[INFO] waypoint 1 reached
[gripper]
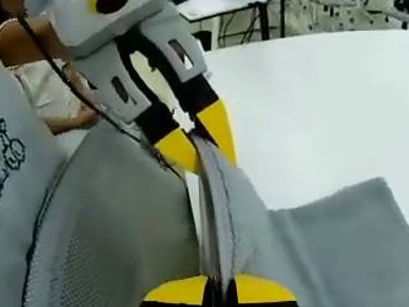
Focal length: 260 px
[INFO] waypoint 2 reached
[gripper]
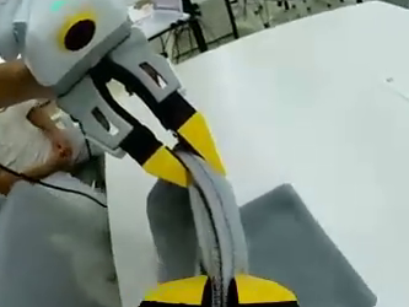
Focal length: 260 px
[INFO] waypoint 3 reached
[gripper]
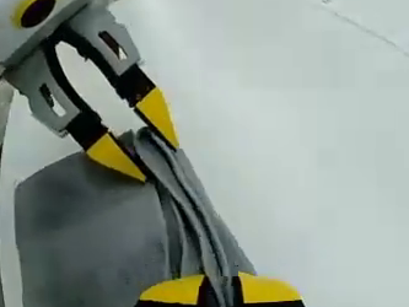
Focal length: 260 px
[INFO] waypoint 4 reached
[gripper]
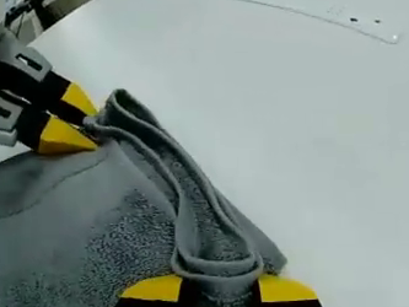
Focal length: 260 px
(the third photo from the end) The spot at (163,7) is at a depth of 0.863 meters.
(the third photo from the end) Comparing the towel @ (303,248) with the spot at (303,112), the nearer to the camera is the towel @ (303,248).
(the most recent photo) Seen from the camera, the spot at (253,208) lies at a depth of 0.150 meters.
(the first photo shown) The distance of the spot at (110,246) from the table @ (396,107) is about 0.566 meters.
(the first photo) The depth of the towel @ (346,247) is 0.272 meters.
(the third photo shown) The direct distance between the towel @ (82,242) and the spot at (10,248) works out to 0.161 meters.
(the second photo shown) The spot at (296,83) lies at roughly 0.508 meters from the camera.
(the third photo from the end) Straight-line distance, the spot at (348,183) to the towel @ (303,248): 0.114 meters.
